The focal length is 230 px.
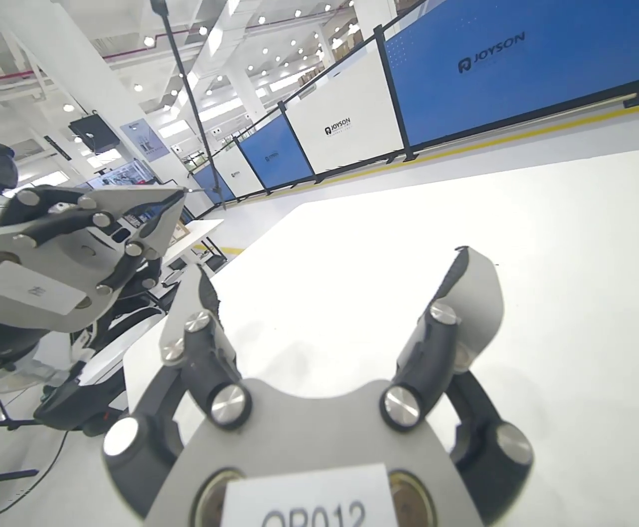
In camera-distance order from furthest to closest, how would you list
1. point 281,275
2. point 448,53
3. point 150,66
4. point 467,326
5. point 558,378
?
point 150,66 → point 448,53 → point 281,275 → point 558,378 → point 467,326

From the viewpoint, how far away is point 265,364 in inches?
11.19

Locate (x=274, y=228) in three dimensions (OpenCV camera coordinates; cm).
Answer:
(-17.3, -5.2, 62.7)

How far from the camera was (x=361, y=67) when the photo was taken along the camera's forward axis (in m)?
1.92

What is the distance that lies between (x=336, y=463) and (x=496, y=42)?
2195mm

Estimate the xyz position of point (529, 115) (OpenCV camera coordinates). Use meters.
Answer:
(1.374, -0.934, 1.576)

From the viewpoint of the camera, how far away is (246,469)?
0.05 metres

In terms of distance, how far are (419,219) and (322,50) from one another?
6452 mm

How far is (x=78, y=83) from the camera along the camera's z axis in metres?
2.35

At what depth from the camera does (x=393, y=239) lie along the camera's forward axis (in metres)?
0.36

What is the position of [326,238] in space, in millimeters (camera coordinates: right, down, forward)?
(-19, -17, 458)

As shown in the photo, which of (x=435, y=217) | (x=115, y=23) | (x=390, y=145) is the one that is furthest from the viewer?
(x=115, y=23)

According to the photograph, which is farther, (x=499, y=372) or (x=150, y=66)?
(x=150, y=66)

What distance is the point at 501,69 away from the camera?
4.882 ft

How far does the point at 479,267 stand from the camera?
3.37 inches

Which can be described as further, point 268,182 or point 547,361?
point 268,182

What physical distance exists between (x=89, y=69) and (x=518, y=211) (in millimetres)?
4053

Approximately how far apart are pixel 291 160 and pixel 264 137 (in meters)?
0.46

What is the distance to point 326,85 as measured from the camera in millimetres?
2150

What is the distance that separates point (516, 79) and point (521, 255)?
195.2 cm

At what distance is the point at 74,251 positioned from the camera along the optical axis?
148 mm

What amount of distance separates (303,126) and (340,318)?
275.2 cm

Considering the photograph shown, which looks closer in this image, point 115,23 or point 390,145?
point 390,145
